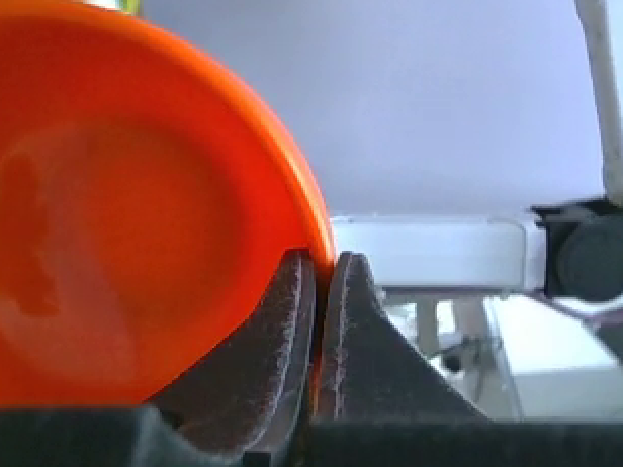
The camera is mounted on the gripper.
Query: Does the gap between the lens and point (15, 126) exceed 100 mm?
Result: yes
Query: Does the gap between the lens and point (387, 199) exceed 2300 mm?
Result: no
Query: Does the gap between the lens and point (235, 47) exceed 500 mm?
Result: yes
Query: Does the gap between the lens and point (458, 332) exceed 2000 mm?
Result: no
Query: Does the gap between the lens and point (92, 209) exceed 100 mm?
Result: yes
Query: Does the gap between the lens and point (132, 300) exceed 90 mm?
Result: yes
